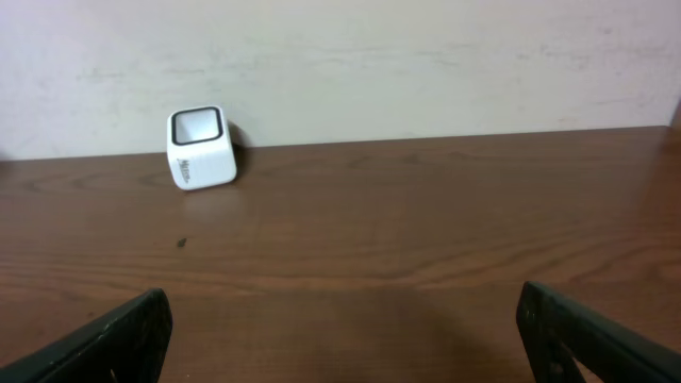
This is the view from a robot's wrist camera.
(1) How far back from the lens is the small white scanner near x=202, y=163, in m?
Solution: Roughly 0.477 m.
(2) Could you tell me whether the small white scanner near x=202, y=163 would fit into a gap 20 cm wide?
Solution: Yes.
